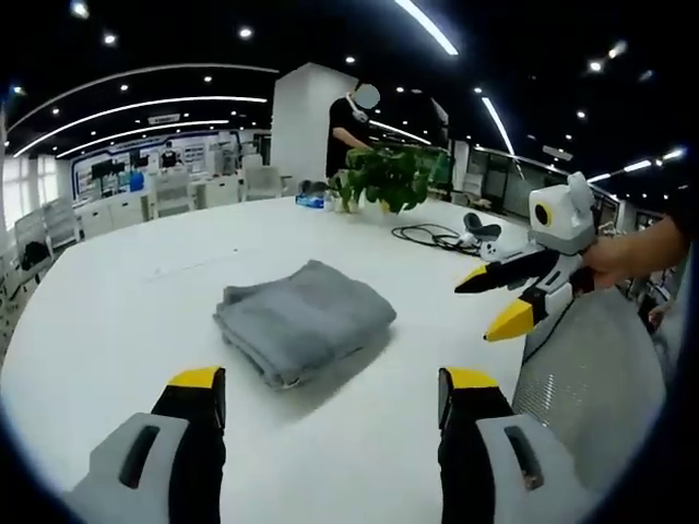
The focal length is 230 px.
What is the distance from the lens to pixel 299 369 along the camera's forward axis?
7.31 inches

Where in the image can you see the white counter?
[120,328]

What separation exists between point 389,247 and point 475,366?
41.2 cm

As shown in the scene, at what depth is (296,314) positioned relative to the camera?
26.3 centimetres

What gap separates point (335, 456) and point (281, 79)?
486.9 centimetres

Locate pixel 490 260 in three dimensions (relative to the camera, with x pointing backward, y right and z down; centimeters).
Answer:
(-57.8, 43.3, -1.8)

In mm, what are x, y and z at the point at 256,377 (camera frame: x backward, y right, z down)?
(-216, -93, 119)

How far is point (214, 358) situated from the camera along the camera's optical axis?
8.92 inches

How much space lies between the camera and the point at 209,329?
0.269 meters

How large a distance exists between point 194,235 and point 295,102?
350.8cm

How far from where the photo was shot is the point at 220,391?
0.276 feet

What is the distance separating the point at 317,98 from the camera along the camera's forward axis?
2.806m

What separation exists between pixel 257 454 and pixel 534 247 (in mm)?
366

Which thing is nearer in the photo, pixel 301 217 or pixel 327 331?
pixel 327 331

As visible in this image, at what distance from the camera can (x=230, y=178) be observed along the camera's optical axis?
2.403 metres

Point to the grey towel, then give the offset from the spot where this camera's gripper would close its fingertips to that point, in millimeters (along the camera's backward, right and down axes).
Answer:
(303, 319), offset (-132, -43, 10)

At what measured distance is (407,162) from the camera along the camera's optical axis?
701mm

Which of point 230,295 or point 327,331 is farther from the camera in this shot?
point 230,295

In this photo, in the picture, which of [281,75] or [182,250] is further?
[281,75]
